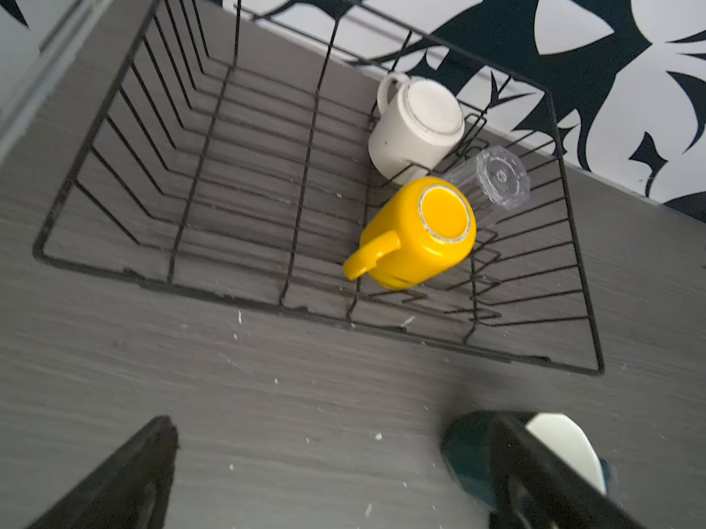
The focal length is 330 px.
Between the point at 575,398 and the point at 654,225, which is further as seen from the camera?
the point at 654,225

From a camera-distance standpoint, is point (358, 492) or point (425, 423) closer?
point (358, 492)

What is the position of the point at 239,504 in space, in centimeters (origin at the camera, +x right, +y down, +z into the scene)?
(-9.3, 18.3, 27.0)

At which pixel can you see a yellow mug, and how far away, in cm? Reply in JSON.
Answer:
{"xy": [421, 231], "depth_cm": 27.0}

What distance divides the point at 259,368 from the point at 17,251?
0.733ft

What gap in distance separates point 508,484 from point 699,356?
70.6 cm

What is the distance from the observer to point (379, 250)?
0.278 metres

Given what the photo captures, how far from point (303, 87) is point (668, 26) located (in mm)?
477

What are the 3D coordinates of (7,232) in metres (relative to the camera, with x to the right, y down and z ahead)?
(-0.290, -0.025, 0.253)

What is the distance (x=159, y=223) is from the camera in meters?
0.302

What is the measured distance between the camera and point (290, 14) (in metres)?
0.448

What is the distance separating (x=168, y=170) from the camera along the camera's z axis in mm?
318

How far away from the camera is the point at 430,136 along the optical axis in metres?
0.335

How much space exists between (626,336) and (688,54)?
37.5cm

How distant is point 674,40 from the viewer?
46.3 centimetres

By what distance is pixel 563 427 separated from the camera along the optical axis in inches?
11.51

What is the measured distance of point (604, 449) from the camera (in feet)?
1.458
